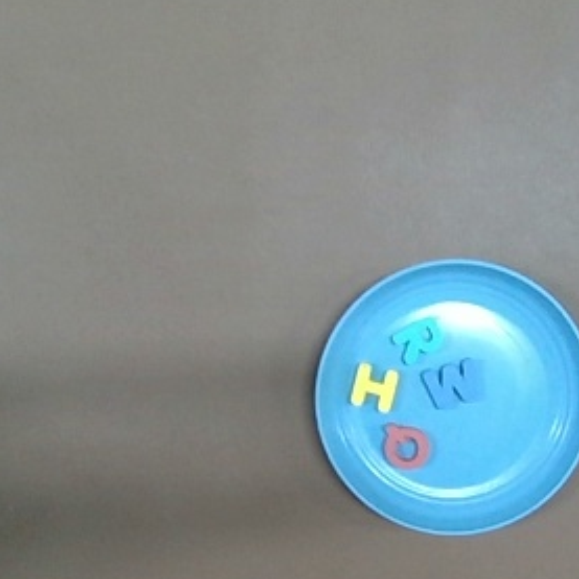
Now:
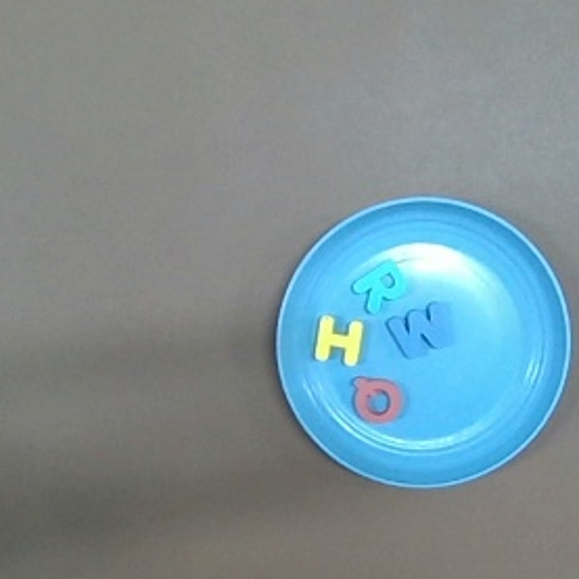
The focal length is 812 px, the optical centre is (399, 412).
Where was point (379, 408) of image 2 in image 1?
[407, 455]
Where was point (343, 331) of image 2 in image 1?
[379, 379]
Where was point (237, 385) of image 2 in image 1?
[273, 422]
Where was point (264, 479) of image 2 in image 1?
[290, 514]
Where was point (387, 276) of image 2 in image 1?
[426, 331]
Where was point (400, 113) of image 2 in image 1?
[450, 180]
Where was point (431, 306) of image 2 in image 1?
[465, 362]
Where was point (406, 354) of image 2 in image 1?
[437, 405]
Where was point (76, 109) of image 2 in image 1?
[147, 152]
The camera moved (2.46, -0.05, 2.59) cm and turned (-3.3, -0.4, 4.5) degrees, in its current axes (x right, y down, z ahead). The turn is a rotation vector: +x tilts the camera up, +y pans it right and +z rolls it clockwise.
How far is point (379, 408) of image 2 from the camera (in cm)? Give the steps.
Same point in image 1: (407, 455)
Lens distortion: small
With the camera's turn undone = (407, 455) rotated by (3.3, 0.4, -4.5) degrees = (414, 407)
Shift in x = 414 − 379 = 35 px
Pixels from centre = 414 − 399 = 15 px
Depth = (focal length × move right − pixels from centre × move ahead) / shift = (812 × 2.46 − 15 × 2.59) / 35 = (1997.52 − 38.85) / 35 = 1958.67 / 35 = 56.0 cm
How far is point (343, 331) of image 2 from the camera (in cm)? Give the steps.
Same point in image 1: (379, 379)
Lens distortion: small
With the camera's turn undone = (379, 379) rotated by (3.3, 0.4, -4.5) degrees = (380, 334)
Shift in x = 380 − 343 = 37 px
Pixels from centre = 380 − 399 = -19 px
Depth = (focal length × move right − pixels from centre × move ahead) / shift = (812 × 2.46 − (-19) × 2.59) / 37 = (1997.52 − (-49.21)) / 37 = 2046.73 / 37 = 55.3 cm
